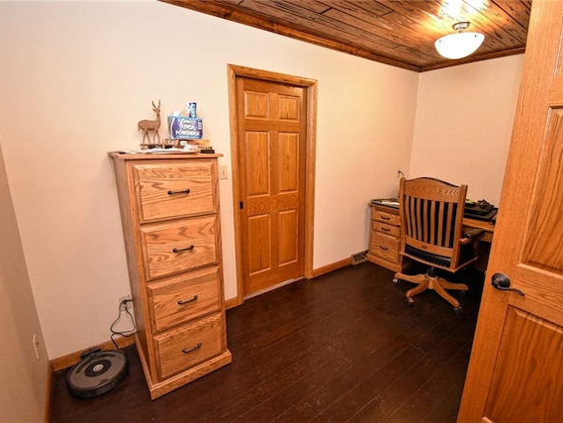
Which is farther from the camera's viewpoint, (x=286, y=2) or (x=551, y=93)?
(x=286, y=2)

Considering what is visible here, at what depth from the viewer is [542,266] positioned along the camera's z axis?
995mm

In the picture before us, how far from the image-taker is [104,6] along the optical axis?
1.64 meters

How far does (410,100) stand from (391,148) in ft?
2.12

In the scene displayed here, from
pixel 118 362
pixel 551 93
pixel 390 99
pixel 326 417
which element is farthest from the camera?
pixel 390 99

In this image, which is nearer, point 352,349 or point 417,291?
point 352,349

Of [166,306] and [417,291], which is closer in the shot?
[166,306]

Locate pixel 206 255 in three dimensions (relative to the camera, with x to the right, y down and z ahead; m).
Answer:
(-0.44, 0.26, 1.69)

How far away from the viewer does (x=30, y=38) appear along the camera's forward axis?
1.49 m

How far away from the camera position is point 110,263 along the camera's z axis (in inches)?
75.4

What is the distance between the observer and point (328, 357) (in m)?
1.94

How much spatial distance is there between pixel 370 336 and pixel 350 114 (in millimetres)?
2142

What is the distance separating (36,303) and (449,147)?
4.06 metres

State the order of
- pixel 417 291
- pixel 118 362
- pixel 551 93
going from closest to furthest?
1. pixel 551 93
2. pixel 118 362
3. pixel 417 291

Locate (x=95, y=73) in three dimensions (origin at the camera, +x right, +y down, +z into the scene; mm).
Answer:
(-1073, -795, 1667)

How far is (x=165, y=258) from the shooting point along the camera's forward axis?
155 cm

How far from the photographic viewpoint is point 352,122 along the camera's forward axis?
3007mm

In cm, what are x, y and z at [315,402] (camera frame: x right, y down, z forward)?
(19, 109, 160)

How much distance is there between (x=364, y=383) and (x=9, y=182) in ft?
7.61

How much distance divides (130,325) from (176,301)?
28.3 inches

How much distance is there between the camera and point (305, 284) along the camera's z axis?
2.93 metres

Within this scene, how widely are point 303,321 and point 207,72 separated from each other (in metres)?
2.05

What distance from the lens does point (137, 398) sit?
1651mm
